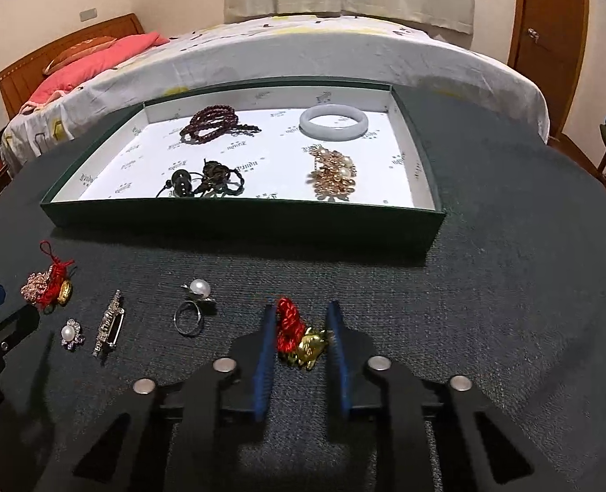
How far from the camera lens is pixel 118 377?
107mm

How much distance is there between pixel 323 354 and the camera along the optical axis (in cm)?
11.7

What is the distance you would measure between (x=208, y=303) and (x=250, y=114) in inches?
9.27

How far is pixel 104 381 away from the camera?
10.5cm

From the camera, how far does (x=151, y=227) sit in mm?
160

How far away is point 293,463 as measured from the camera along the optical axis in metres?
0.085

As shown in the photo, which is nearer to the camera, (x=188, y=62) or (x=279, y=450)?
(x=279, y=450)

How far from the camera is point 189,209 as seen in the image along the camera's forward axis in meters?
0.141

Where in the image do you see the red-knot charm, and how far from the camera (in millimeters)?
(297, 339), 114 millimeters

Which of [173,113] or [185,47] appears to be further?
[185,47]

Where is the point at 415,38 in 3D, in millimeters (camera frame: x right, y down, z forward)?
(235, -434, 402)

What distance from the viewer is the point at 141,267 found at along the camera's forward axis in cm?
15.3

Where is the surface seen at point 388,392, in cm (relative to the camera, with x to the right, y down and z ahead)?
(2.3, 4.0, 6.3)

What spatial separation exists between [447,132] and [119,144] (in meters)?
0.391

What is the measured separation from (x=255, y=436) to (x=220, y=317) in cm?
6.3

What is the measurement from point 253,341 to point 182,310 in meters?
0.065

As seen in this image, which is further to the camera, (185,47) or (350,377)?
(185,47)

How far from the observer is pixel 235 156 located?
224 mm
